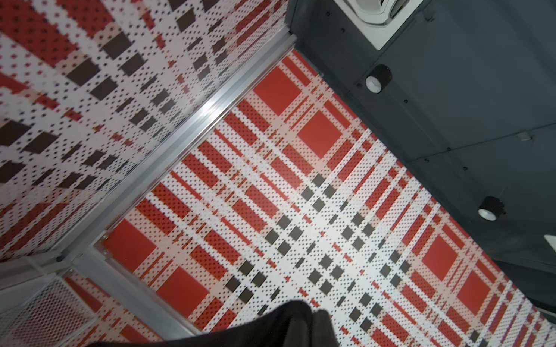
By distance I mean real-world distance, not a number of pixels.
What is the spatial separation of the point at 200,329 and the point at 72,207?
262 millimetres

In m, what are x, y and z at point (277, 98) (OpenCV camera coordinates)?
(0.003, -0.137, 0.503)

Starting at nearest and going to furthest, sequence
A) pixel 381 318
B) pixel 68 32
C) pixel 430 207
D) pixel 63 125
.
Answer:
pixel 68 32 < pixel 63 125 < pixel 381 318 < pixel 430 207

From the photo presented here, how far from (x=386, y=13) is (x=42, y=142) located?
1.77m

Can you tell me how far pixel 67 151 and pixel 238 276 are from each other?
29.6 cm

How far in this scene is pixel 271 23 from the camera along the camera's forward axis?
441 millimetres

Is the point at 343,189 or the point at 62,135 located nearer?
the point at 62,135

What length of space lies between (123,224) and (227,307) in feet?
0.72

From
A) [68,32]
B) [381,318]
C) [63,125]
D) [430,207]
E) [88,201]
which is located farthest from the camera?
[430,207]

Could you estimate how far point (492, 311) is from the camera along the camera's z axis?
0.51 meters

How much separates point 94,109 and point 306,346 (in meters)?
0.29

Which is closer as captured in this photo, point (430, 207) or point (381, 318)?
point (381, 318)

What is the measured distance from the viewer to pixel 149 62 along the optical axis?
0.28 metres

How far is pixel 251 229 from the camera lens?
46.9 centimetres

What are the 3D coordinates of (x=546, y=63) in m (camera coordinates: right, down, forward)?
(2.078, -0.803, 1.721)

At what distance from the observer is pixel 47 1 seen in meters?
0.18

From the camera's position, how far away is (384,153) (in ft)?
1.70

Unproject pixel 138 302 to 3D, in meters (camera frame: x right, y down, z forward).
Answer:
(-0.211, 0.188, 0.411)

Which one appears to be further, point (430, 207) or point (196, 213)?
point (430, 207)

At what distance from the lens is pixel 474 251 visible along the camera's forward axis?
20.28 inches

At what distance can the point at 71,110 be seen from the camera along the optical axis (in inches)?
9.93

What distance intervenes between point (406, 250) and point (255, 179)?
0.34 metres

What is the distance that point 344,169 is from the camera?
0.50 m
